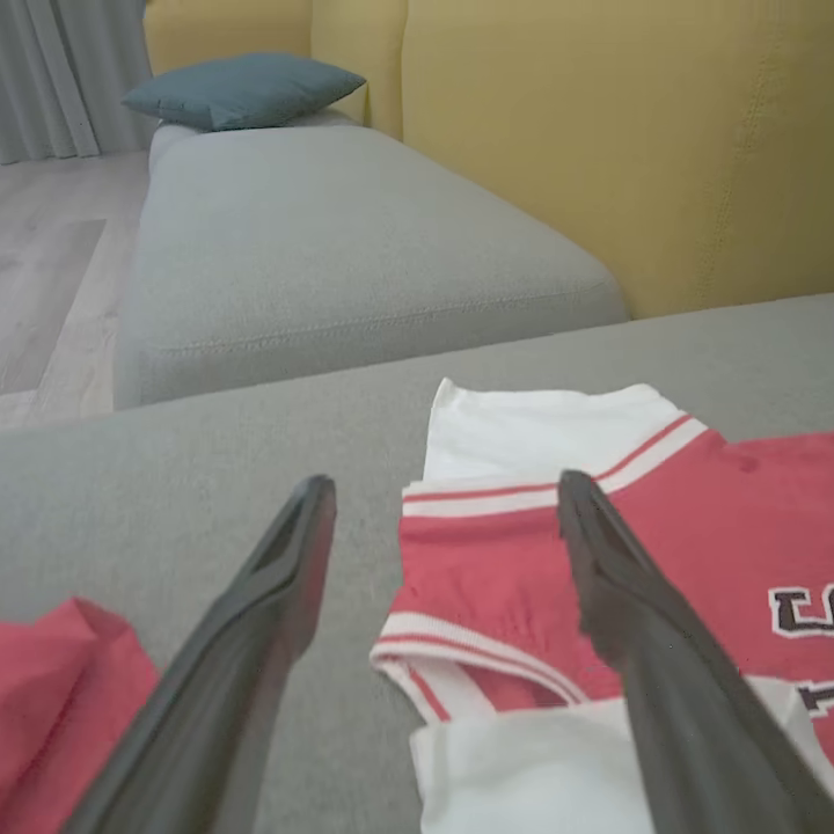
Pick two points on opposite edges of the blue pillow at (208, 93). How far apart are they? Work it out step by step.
Real span ~ 65.0 cm
Opposite edges: (123, 100), (364, 82)
Apparent span = sqrt((364 - 123)**2 + (100 - 82)**2) = 242 px
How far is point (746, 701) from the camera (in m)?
0.06
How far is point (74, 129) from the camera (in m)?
2.86
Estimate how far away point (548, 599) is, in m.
0.22
